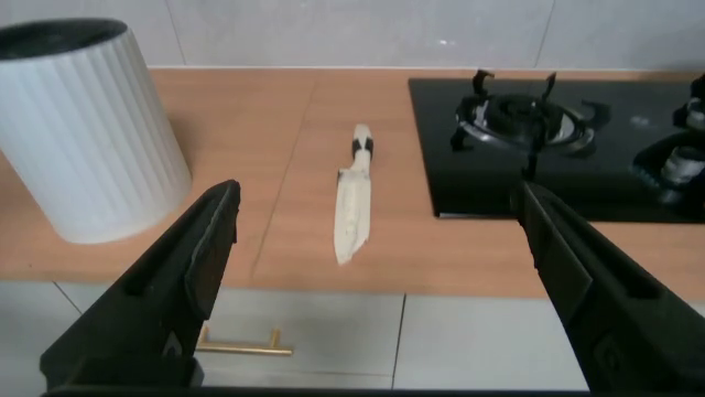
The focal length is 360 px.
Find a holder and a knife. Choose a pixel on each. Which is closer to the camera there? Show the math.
Holder: at (89, 131), depth ≈ 34.4 cm
Knife: at (353, 204), depth ≈ 42.0 cm
Comparison: 34.4 < 42.0
Closer: holder
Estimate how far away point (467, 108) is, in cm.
58.5
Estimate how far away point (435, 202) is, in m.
0.433
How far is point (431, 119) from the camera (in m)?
0.565
